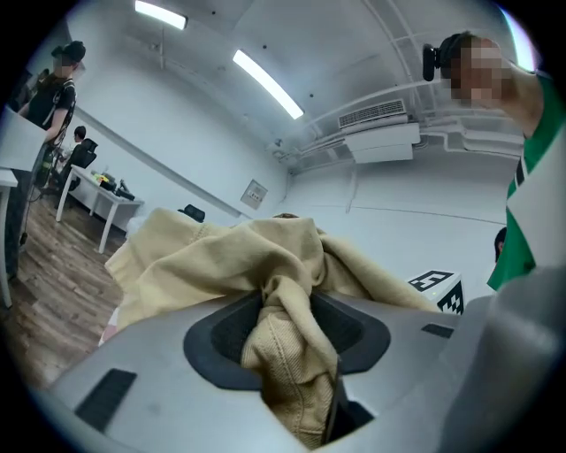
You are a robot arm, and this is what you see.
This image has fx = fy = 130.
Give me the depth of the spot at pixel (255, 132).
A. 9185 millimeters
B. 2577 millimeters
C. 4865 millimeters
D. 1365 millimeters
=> B. 2577 millimeters
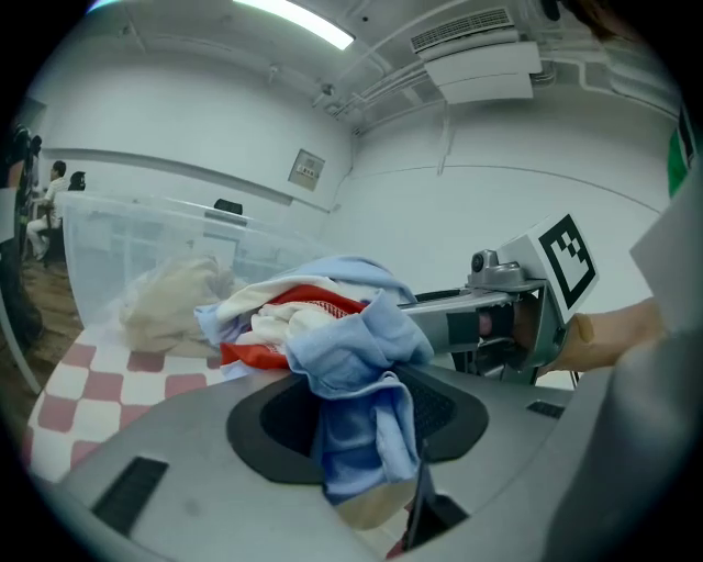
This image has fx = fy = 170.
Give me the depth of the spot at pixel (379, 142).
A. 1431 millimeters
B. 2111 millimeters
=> B. 2111 millimeters
